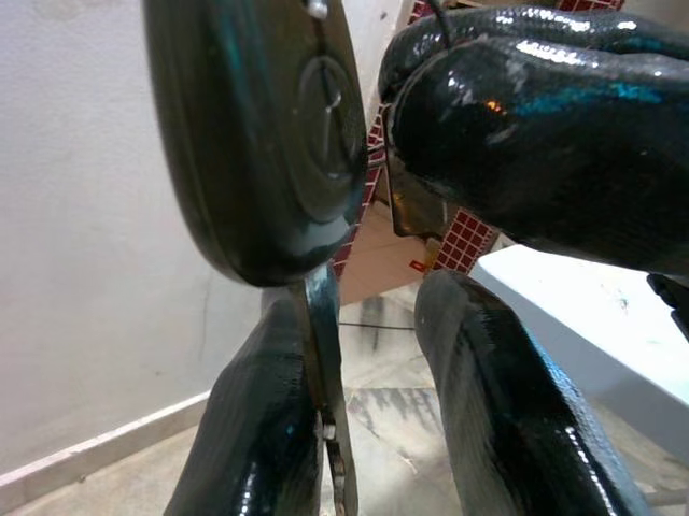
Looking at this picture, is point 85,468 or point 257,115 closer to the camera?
point 257,115

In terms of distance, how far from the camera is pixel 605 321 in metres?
0.40

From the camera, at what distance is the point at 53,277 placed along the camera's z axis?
1.973 ft

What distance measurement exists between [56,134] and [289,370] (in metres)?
0.59

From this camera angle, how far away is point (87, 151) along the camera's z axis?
54.7cm

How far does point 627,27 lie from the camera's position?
0.07m

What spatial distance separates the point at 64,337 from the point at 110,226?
196mm

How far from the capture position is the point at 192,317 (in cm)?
83.4

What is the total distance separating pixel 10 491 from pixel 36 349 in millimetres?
298

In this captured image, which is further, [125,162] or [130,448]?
[130,448]

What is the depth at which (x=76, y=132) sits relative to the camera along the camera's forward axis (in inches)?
20.79

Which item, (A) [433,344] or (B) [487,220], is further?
(A) [433,344]

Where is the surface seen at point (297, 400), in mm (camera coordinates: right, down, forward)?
(-7, 20, 62)

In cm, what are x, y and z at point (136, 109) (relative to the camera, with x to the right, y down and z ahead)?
(-28.0, -19.6, 56.3)

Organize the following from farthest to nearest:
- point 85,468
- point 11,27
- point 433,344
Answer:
1. point 85,468
2. point 11,27
3. point 433,344

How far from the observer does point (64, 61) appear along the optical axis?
0.48m

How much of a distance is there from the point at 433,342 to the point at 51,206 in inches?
24.29

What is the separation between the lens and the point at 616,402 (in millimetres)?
363

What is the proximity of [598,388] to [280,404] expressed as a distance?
0.39 metres

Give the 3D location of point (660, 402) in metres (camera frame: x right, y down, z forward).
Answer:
(0.245, 0.114, 0.342)

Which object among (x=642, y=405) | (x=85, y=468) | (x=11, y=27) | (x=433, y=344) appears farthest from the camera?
(x=85, y=468)

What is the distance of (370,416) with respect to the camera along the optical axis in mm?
1200

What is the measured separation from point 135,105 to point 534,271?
0.53 metres
